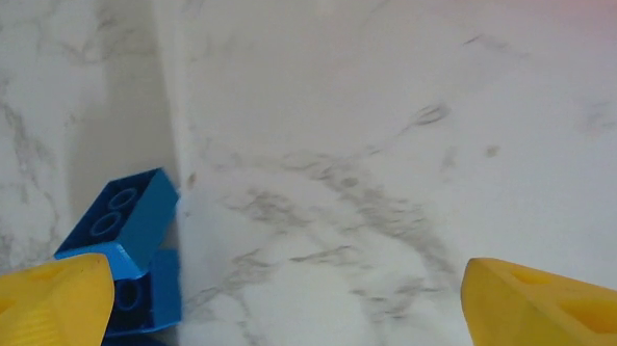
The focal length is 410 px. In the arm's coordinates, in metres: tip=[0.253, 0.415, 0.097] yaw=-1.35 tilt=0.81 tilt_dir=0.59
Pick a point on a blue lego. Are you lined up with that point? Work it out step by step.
Blue lego: at (124, 225)
Spot straight below the gripper: (359, 268)
Offset right in the picture ≈ -0.084 m
Offset up in the picture ≈ 0.015 m
Picture right, in the arm's axes = (cos(yaw), sin(yaw)) = (cos(-1.35), sin(-1.35)) = (0.219, -0.976)
Picture up, in the arm's axes = (-sin(yaw), cos(yaw)) = (0.976, 0.219)
Move = offset right × picture right + offset up × picture up = -0.084 × (0.219, -0.976) + 0.015 × (0.976, 0.219) = (-0.004, 0.085) m
Target = tip + move = (0.253, 0.415) + (-0.004, 0.085) = (0.249, 0.500) m
Distance to move = √((-0.004)² + 0.085²) = 0.085 m
Lined up (within 0.02 m)? 0.085 ≥ 0.02, so no
